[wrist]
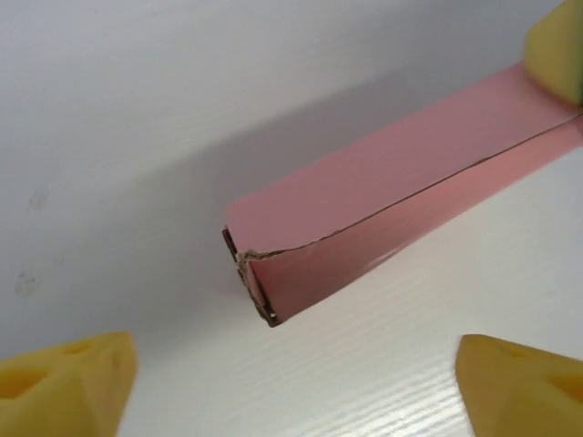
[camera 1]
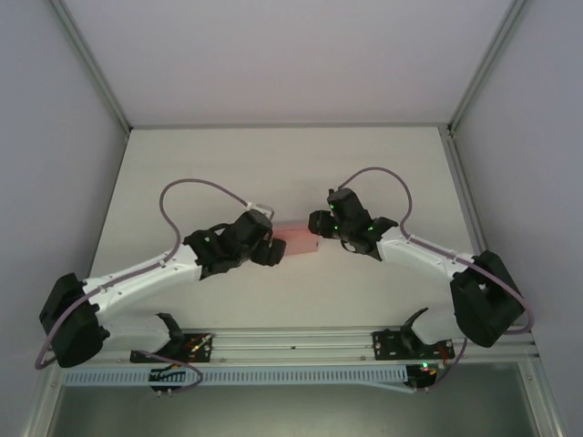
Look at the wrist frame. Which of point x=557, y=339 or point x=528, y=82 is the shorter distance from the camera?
point x=528, y=82
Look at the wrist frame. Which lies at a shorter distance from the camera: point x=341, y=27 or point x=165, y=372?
point x=165, y=372
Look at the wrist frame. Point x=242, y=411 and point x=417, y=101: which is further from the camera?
point x=417, y=101
